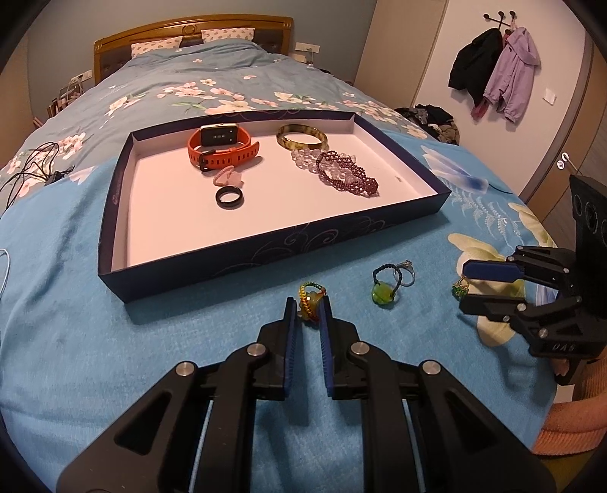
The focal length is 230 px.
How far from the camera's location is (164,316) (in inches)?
4.39

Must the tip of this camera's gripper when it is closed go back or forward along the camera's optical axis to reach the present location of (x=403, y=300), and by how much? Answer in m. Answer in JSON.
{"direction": "forward", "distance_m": 0.019}

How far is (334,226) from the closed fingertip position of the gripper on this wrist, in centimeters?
5.3

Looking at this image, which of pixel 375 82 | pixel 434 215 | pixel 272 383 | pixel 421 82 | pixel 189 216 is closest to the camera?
pixel 272 383

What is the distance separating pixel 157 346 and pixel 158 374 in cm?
1.6

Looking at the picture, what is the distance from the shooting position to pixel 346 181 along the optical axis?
218 millimetres

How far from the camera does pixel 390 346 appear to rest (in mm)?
126

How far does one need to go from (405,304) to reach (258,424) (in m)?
0.119

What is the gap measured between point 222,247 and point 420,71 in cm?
219.4

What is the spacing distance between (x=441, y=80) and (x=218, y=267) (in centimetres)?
205.4

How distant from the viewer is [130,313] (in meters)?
0.106

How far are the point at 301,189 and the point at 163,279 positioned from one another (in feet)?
0.446

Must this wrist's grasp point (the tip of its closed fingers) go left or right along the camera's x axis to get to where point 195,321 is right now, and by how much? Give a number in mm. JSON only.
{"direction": "left", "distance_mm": 61}

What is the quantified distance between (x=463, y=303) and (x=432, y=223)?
100mm

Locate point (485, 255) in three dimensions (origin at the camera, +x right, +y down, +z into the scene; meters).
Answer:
(0.195, 0.011, 0.200)

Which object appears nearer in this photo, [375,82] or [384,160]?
[384,160]

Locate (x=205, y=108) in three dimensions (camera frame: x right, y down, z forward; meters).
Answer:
(-0.216, -0.291, 0.405)

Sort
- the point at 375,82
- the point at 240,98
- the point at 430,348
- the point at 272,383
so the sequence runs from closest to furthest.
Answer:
1. the point at 272,383
2. the point at 430,348
3. the point at 240,98
4. the point at 375,82

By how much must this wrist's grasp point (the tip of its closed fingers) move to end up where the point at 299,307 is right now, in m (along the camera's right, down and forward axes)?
(-0.003, 0.001, 0.001)

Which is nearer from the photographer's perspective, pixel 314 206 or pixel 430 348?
pixel 430 348

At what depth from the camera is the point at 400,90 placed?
1670 millimetres

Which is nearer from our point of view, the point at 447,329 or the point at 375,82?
the point at 447,329

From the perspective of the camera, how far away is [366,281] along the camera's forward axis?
155 mm

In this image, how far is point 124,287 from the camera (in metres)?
0.099

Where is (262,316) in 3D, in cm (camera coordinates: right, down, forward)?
(-2.5, 4.0, 12.6)

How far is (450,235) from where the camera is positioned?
0.683 ft

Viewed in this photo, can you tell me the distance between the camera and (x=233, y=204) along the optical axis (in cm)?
17.3
